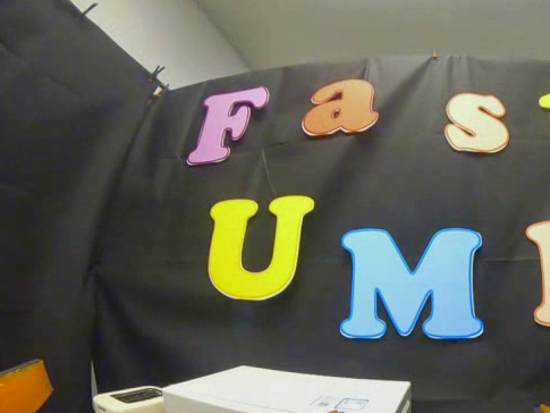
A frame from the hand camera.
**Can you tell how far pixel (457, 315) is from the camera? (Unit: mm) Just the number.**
710

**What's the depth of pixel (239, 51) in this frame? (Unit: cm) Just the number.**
283.9

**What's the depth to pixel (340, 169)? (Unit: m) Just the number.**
0.991

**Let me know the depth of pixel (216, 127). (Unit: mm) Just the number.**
1265

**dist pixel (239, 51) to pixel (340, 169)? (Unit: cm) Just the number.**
235.6

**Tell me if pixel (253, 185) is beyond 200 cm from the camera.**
no

